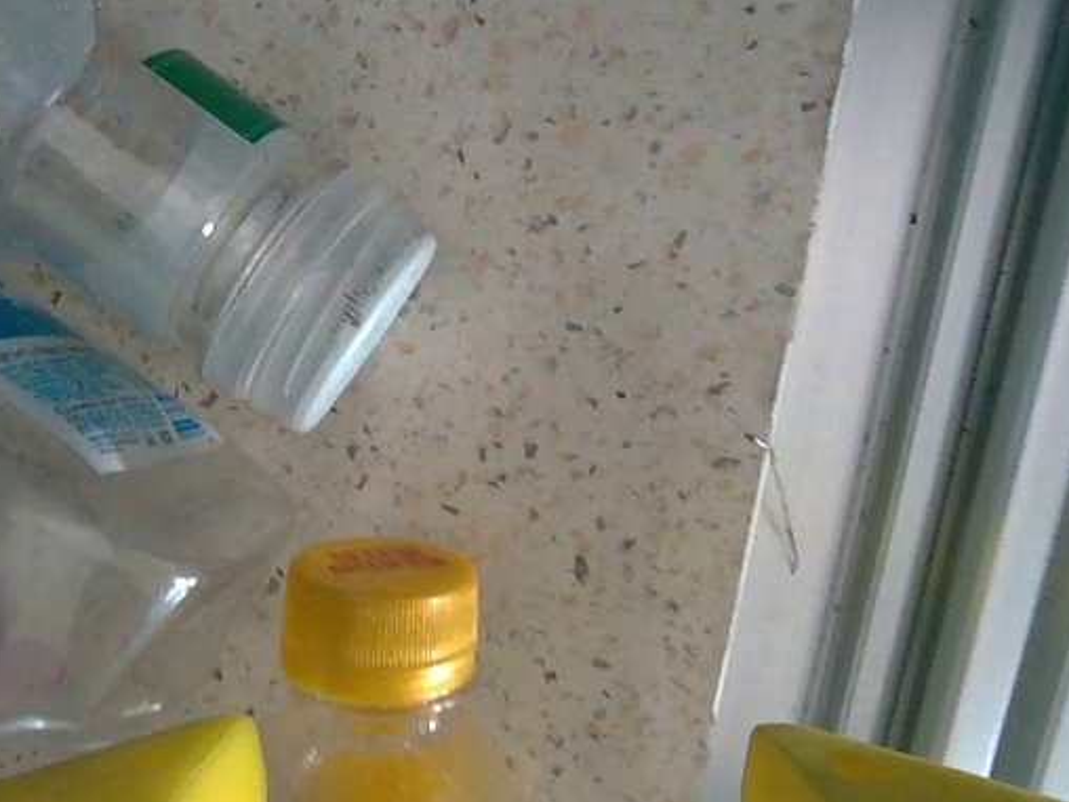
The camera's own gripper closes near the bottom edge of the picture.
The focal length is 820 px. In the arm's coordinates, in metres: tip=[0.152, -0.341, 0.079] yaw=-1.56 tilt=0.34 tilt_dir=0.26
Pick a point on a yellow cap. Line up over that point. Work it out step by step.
Yellow cap: at (379, 626)
Spot straight below the gripper: (532, 594)
Error right in the picture ≈ -0.019 m
Error up in the picture ≈ 0.008 m, after correcting for the viewing angle (in raw pixels, the point is below the landing spot)
Picture right, in the arm's axes = (cos(yaw), sin(yaw)) = (cos(-1.56), sin(-1.56)) = (0.011, -1.000)
Picture up, in the arm's axes = (-sin(yaw), cos(yaw)) = (1.000, 0.011)
Move = error right × picture right + error up × picture up = -0.019 × (0.011, -1.000) + 0.008 × (1.000, 0.011) = (0.008, 0.019) m
New position = tip + move = (0.152, -0.341) + (0.008, 0.019) = (0.160, -0.322) m
Distance to move = √(0.008² + 0.019²) = 0.021 m
Already lined up (within 0.02 m)? 0.021 ≥ 0.02, so no
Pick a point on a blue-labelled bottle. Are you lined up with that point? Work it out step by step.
Blue-labelled bottle: at (5, 445)
Spot straight below the gripper: (532, 594)
Error right in the picture ≈ -0.070 m
Error up in the picture ≈ 0.034 m
Picture right, in the arm's axes = (cos(yaw), sin(yaw)) = (cos(-1.56), sin(-1.56)) = (0.011, -1.000)
Picture up, in the arm's axes = (-sin(yaw), cos(yaw)) = (1.000, 0.011)
Move = error right × picture right + error up × picture up = -0.070 × (0.011, -1.000) + 0.034 × (1.000, 0.011) = (0.033, 0.070) m
New position = tip + move = (0.152, -0.341) + (0.033, 0.070) = (0.185, -0.271) m
Distance to move = √(0.033² + 0.070²) = 0.077 m
Lined up (within 0.02 m)? 0.077 ≥ 0.02, so no
